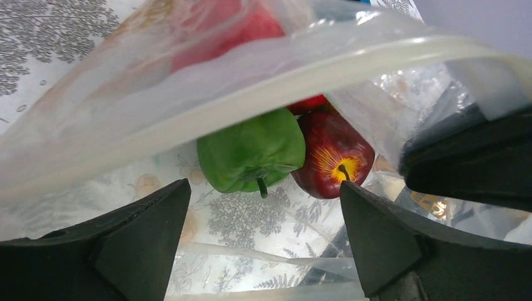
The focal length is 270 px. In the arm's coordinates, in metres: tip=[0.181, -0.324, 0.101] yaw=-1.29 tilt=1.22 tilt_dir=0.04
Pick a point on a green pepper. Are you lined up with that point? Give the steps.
Green pepper: pixel (250, 153)
Where the gripper would land if lowered vertically: (204, 201)
Error right in the image ≈ 0.003 m
Error up in the image ≈ 0.025 m
Image right, in the arm's axes = (cos(yaw), sin(yaw)) = (cos(-1.29), sin(-1.29)) = (0.277, -0.961)
Image up, in the arm's axes = (-sin(yaw), cos(yaw)) = (0.961, 0.277)
Move = error right * image right + error up * image up = 0.003 * (0.277, -0.961) + 0.025 * (0.961, 0.277) = (0.025, 0.004) m
Target = tip + move = (0.181, -0.324) + (0.025, 0.004) = (0.206, -0.320) m
Distance to move = sqrt(0.025^2 + 0.004^2) = 0.025 m
Lined up (within 0.02 m)? 0.025 >= 0.02, so no
